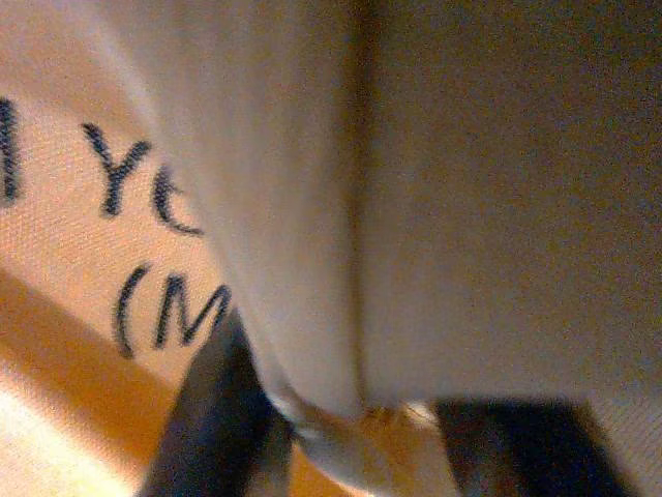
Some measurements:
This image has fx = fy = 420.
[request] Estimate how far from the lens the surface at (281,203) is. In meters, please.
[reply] Around 0.091 meters
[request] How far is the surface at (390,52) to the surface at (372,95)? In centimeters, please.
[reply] Around 1.8 centimeters
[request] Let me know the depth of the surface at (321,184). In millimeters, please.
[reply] Around 90 millimeters
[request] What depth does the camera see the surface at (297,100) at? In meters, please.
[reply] Around 0.061 meters
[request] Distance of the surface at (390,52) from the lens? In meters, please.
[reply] Around 0.062 meters
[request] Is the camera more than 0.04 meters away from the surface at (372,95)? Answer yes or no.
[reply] Yes
